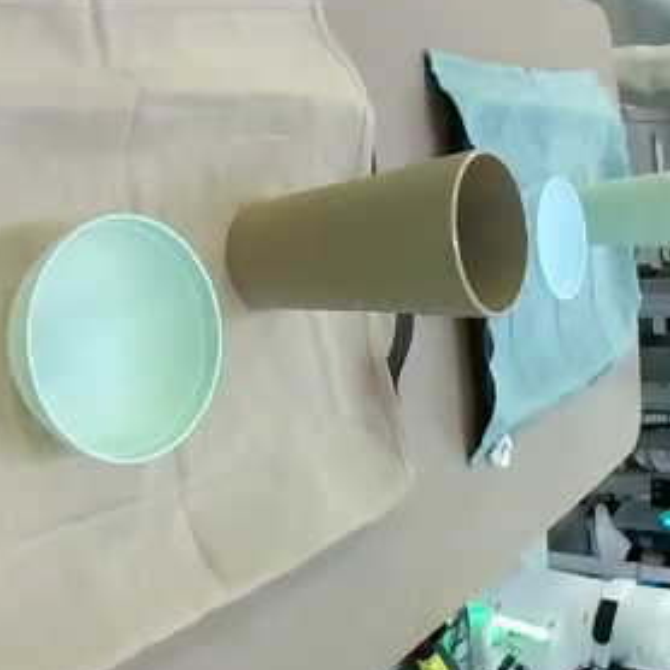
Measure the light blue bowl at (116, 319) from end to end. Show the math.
Real size ≈ 12.4 cm
Edge pixels: (115, 215), (115, 461)
Apparent size = 461 - 215 = 246 px
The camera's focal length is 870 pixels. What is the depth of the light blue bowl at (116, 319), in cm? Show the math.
Depth = focal length * real size / apparent size = 870 * 12.4 / 246 = 43.9 cm
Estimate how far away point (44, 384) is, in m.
0.404
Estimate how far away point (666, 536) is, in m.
2.696
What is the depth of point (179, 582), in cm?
52.9
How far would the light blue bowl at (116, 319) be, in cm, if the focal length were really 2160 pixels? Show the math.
Depth = focal length * real size / apparent size = 2160 * 12.4 / 246 = 108.9 cm
